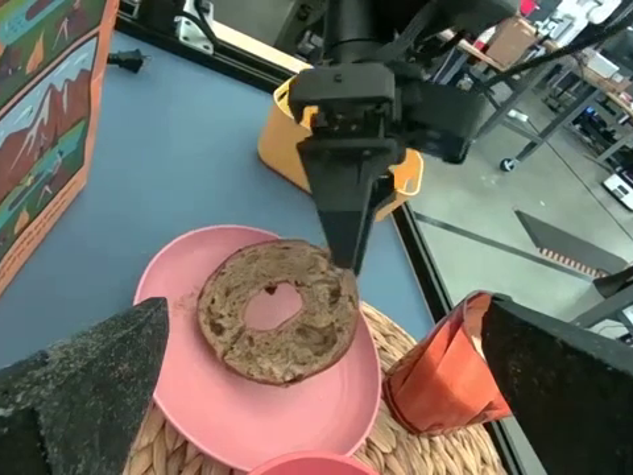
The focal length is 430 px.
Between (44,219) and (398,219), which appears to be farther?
(398,219)

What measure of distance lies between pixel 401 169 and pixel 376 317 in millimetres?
243

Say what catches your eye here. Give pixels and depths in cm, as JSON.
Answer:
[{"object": "bagel", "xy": [277, 308], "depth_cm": 31.6}]

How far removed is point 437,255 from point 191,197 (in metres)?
2.069

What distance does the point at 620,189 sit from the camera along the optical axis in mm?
5002

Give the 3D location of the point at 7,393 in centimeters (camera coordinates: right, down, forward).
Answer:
(-4.3, 2.2, 5.5)

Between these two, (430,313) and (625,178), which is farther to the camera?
(625,178)

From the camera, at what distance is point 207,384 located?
279 mm

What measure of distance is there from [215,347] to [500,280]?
8.189 ft

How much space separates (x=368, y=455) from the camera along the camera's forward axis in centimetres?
31.6

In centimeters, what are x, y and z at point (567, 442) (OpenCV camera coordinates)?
(4.6, 3.7, 8.1)

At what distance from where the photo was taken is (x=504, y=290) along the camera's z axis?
8.073 feet

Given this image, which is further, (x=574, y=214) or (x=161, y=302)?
(x=574, y=214)

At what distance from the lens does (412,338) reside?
0.434 m

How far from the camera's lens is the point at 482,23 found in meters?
0.268

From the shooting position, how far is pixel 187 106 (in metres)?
0.518

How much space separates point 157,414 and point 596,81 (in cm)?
413.0

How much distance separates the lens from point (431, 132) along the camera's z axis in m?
0.289
